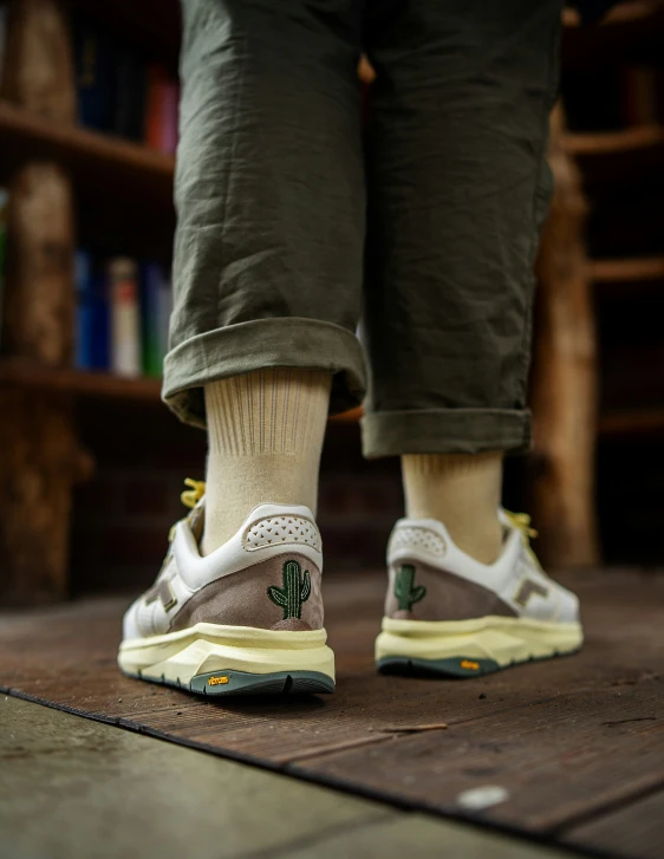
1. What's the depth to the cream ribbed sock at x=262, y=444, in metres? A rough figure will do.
0.80 metres.
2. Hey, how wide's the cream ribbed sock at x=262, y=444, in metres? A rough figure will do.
0.08 metres.
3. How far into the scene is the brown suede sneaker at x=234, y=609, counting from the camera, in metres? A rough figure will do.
0.77 metres.
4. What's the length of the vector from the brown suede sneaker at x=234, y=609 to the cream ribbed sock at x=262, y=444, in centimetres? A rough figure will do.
11 centimetres.
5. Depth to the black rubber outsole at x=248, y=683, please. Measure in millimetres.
747 millimetres.
